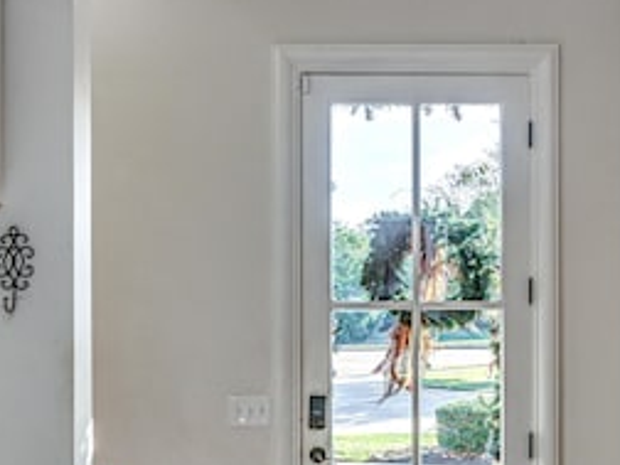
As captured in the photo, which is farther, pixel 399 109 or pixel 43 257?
pixel 399 109

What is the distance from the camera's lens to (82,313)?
216 centimetres

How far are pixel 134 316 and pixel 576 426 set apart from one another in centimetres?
161

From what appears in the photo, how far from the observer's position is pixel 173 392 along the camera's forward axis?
323 centimetres

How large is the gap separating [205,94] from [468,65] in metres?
0.93

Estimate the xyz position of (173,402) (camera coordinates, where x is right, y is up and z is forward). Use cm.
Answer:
(-47, -60, 323)

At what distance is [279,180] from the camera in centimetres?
322

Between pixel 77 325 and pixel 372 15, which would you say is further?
pixel 372 15

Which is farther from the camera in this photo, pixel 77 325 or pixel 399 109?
pixel 399 109

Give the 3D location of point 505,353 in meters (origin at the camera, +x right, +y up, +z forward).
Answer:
(0.69, -0.43, 3.13)

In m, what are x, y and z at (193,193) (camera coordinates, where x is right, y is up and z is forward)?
(-0.40, 0.13, 3.27)

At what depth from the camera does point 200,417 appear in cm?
321

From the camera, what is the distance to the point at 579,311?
122 inches

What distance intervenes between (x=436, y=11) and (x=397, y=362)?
1242 mm

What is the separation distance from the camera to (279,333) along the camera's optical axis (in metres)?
3.19

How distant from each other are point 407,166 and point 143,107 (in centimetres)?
94

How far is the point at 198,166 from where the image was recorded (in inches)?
129

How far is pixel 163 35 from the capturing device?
10.9 feet

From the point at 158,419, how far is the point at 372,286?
89 centimetres

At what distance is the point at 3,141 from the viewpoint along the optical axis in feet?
6.99

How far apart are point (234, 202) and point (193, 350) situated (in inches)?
21.2
